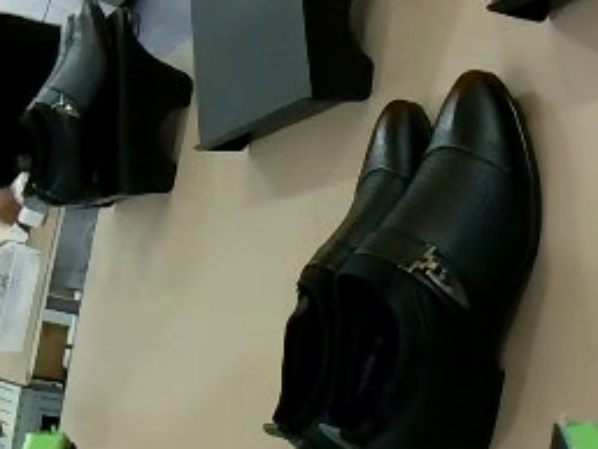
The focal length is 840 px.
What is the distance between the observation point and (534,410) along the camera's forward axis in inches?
19.45

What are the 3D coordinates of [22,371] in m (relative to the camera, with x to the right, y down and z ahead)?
(-0.713, 0.379, 2.081)

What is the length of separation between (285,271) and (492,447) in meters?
0.31

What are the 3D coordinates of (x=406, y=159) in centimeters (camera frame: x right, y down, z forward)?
(7.6, -4.6, 60.0)

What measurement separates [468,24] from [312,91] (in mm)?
143

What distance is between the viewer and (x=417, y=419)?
1.573ft

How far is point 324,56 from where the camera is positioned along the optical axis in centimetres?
70.4

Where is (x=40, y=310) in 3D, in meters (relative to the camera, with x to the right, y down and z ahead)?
(-0.651, 0.218, 2.061)

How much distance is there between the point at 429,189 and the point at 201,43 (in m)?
0.41

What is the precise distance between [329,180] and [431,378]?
31.0 centimetres

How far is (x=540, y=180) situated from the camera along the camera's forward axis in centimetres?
53.6

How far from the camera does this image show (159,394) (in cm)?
94.6

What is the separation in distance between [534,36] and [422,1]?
0.15m

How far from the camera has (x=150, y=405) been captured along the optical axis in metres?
0.96

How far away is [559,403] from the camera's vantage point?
47.8 cm

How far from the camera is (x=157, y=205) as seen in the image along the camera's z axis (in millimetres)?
1096

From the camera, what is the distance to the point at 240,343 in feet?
2.68

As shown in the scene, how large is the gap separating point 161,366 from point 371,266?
52.1 cm
